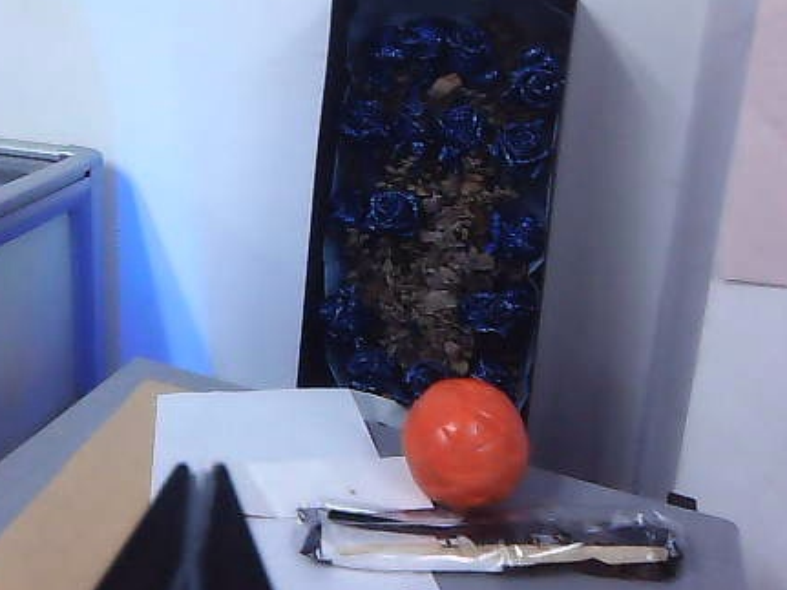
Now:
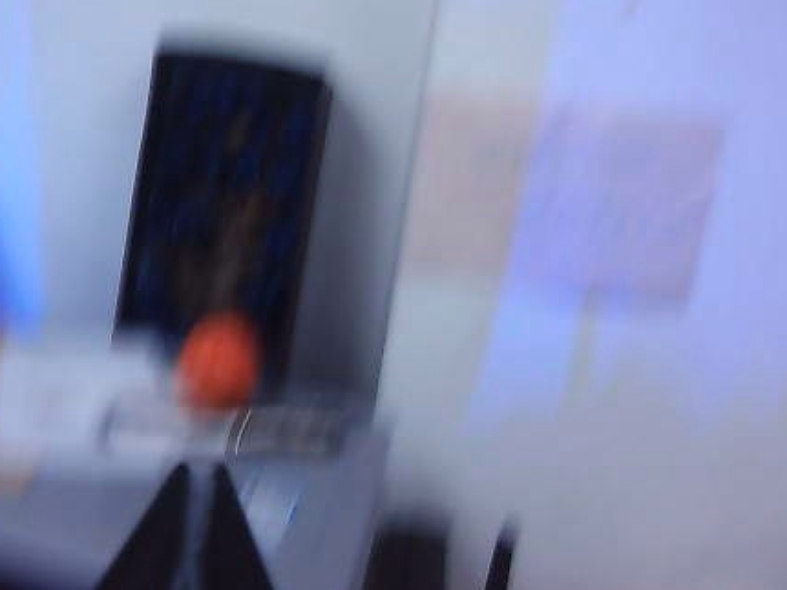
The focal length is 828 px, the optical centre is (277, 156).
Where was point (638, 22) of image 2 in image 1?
out of view
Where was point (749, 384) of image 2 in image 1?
out of view
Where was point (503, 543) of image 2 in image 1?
out of view
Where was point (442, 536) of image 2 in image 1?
out of view
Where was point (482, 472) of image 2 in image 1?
out of view
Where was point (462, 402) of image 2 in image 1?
out of view
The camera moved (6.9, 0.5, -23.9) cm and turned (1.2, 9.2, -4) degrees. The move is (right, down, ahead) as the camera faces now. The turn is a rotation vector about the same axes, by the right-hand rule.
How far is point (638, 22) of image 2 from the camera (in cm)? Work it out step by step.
In image 1: out of view, so can't triangulate
Depth by eye: about 80.8 cm
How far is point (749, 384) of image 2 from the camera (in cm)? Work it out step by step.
In image 1: out of view, so can't triangulate
Depth by eye: about 86.4 cm
